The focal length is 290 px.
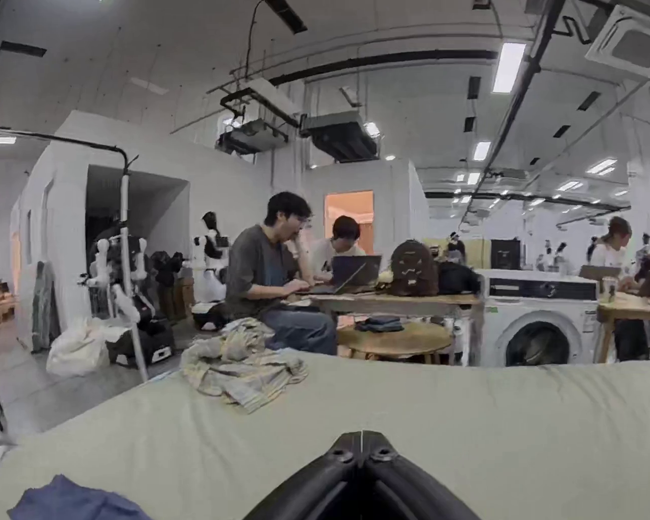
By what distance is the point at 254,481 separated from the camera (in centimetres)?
35.8

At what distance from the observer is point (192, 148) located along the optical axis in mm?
4689

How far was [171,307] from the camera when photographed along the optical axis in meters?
4.165

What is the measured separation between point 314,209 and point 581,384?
6404 mm

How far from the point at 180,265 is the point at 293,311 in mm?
3235

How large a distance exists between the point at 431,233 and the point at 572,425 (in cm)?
782.7

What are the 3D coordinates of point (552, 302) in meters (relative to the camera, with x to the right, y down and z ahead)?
(1.009, 0.153, 1.001)

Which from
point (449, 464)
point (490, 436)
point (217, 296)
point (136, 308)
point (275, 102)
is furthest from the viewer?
point (275, 102)

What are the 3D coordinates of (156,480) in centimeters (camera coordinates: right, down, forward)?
(-30.0, 34.9, 33.4)

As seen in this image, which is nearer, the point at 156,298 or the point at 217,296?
the point at 217,296

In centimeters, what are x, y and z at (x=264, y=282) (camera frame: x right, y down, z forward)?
(-32.5, 11.5, 153.4)

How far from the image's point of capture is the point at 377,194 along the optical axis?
6.188 m

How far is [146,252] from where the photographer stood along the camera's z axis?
491.8cm

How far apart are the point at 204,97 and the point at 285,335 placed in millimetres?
6171

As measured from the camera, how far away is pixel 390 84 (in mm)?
5704

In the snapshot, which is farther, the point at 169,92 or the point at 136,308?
the point at 169,92

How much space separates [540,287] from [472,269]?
1.256 ft

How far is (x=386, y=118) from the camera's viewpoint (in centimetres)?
681.6

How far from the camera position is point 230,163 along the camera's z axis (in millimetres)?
5555

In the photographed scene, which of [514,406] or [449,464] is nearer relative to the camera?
[449,464]

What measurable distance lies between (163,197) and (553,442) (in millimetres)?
5810

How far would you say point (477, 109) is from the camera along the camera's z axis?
19.954ft

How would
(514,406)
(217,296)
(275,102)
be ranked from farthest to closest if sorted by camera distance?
(275,102), (217,296), (514,406)
